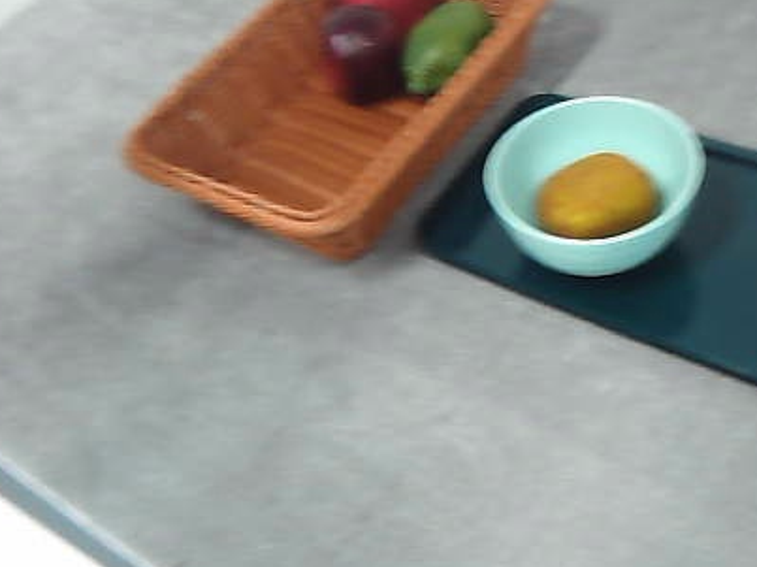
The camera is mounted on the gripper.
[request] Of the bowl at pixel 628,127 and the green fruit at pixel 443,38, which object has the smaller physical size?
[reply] The green fruit
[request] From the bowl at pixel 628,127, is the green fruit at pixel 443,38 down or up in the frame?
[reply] Up
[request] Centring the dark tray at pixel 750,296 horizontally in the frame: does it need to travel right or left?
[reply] Left
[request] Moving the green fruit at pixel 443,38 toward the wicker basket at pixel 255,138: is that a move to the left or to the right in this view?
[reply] Left
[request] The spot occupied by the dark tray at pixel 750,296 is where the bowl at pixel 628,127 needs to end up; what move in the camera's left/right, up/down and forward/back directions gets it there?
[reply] 6.7 cm to the right, 10.7 cm down, 2.7 cm back
